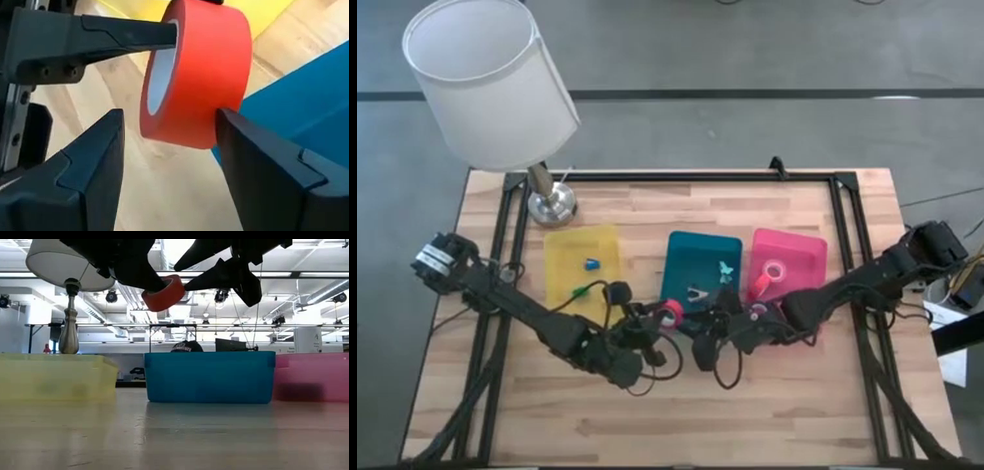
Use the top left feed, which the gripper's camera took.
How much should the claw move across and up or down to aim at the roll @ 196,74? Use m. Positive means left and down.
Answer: (-0.005, -0.017)
